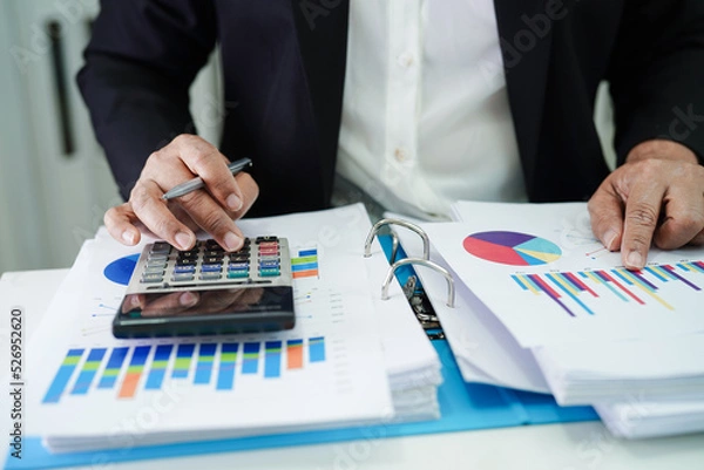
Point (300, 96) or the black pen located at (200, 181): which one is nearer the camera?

The black pen located at (200, 181).

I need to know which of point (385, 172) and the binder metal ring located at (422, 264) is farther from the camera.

Point (385, 172).

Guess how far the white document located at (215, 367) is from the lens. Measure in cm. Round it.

52 cm.

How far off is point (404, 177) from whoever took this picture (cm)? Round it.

82 cm.

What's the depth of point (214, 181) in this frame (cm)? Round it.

67 cm.

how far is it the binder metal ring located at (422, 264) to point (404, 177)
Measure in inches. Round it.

10 in.

